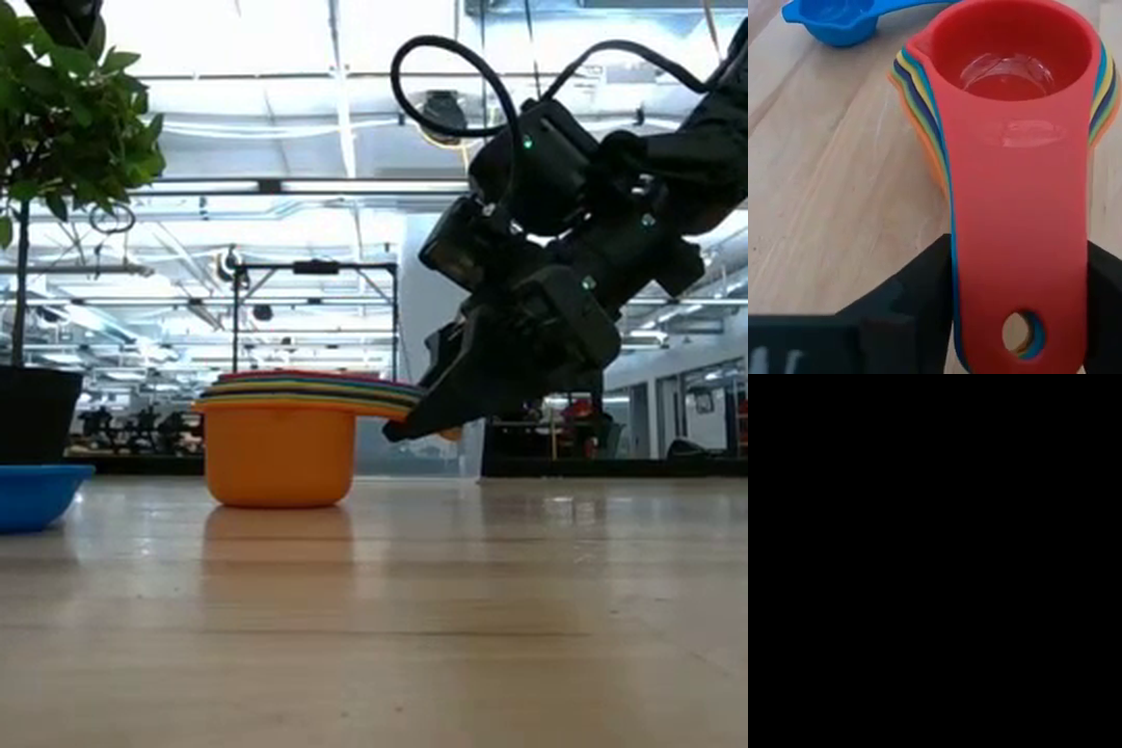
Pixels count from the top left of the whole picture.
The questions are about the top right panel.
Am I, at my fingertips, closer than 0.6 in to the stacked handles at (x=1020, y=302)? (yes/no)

no

